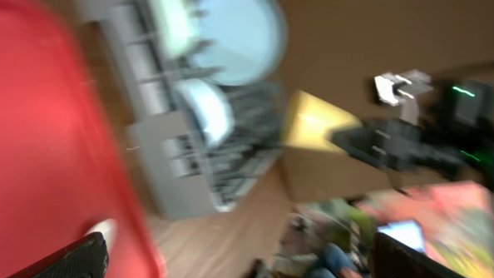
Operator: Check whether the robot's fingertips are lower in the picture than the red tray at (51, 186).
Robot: yes
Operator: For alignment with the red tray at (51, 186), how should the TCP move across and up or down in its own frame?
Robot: left: 203 millimetres, then down: 90 millimetres
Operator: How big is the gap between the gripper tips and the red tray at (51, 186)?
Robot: roughly 281 millimetres
